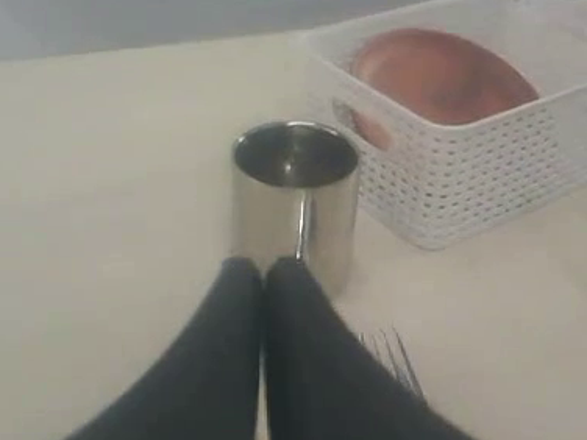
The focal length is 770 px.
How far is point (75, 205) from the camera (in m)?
0.47
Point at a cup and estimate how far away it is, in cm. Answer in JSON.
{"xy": [294, 166], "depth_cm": 41.2}
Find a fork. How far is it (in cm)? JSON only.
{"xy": [384, 344], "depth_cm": 37.7}
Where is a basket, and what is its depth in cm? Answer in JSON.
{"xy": [444, 184], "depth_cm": 41.4}
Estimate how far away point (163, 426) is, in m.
0.07
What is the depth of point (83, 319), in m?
0.39
